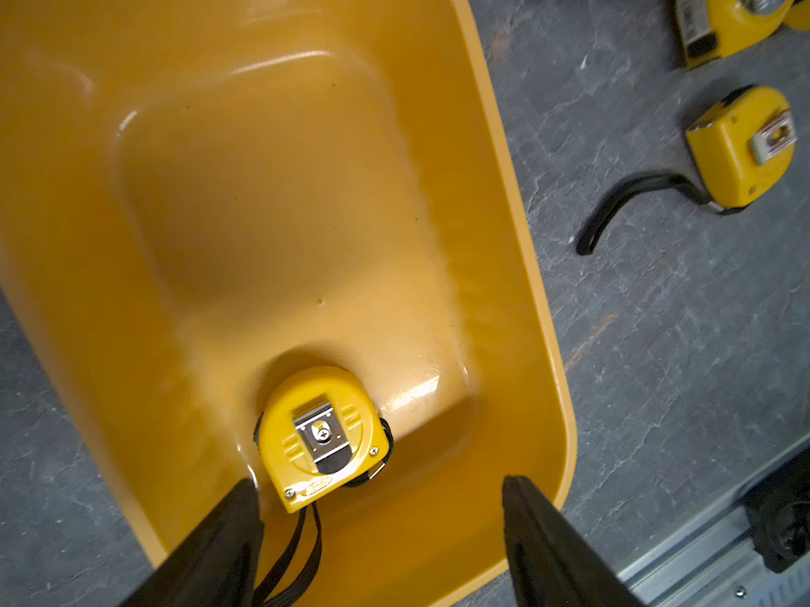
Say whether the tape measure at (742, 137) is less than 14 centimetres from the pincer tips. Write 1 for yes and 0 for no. 0
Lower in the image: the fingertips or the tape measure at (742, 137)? the fingertips
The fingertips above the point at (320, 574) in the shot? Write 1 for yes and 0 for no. 1
